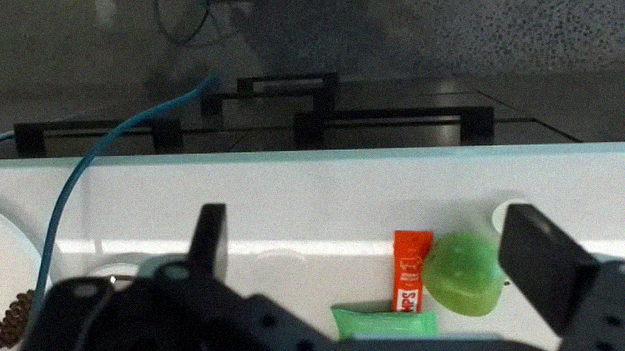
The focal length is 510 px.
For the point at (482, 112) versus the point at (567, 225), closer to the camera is the point at (567, 225).
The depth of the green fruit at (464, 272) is 0.429 m.
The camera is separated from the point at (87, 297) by 0.101 m.
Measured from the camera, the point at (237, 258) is 0.511 m away.
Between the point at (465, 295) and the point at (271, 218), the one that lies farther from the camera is the point at (271, 218).
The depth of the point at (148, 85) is 1.312 m.
